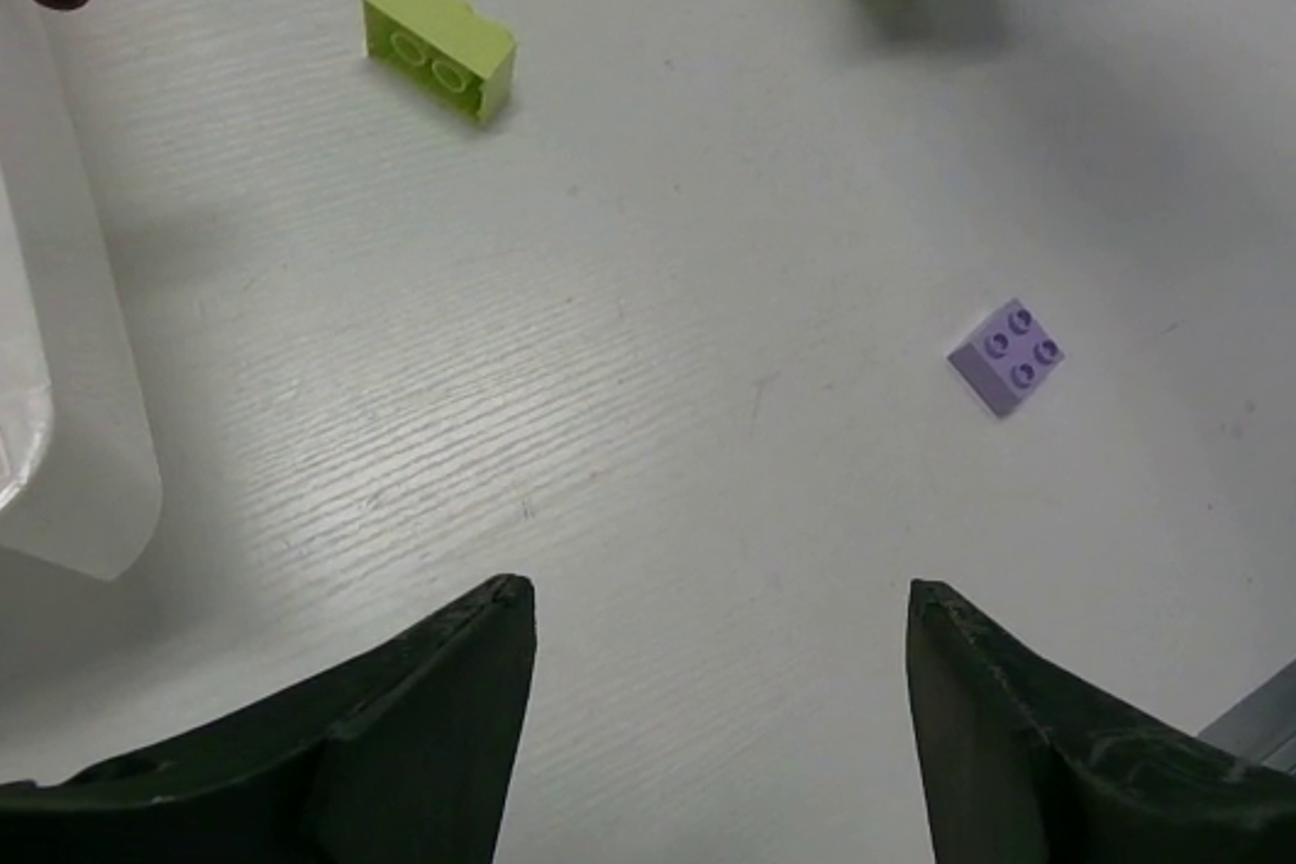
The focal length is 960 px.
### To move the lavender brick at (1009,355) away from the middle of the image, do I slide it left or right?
right

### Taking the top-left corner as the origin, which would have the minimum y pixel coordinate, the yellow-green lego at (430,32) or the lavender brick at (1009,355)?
the yellow-green lego

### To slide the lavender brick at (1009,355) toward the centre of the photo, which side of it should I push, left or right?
right

